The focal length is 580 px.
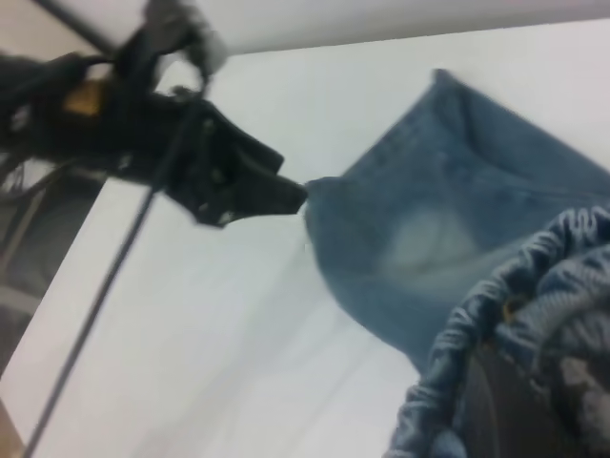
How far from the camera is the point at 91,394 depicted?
0.72m

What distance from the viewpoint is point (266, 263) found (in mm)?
584

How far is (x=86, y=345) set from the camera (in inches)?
31.20

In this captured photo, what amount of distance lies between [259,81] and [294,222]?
0.26 metres

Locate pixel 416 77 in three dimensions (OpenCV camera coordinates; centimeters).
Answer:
(10.9, -14.7, 54.7)

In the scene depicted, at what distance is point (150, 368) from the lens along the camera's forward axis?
65.5 centimetres

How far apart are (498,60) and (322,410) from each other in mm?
319

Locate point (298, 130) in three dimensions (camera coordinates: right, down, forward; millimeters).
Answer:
(-1, -116, 648)

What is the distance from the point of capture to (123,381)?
0.68 meters

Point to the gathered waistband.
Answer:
(464, 326)

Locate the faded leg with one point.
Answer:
(420, 238)

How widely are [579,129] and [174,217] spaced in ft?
1.67

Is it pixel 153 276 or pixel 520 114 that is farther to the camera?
pixel 153 276

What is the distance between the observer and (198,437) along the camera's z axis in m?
0.54

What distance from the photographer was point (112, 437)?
2.125ft

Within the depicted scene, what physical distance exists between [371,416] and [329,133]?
0.995 feet

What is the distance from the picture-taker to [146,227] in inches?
31.79

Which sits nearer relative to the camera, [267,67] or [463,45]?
[463,45]

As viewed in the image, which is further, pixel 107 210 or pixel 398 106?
pixel 107 210
